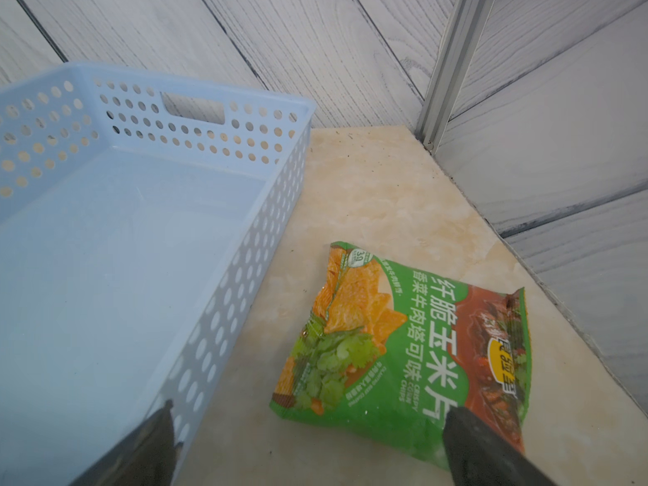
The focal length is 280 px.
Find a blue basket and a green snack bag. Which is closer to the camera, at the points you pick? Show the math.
Blue basket: at (105, 212), depth: about 24.4 cm
Green snack bag: at (411, 345), depth: about 14.8 cm
Comparison: 14.8 < 24.4
Answer: green snack bag
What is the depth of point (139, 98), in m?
0.265
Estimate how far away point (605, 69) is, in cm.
23.2
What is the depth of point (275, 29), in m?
0.304
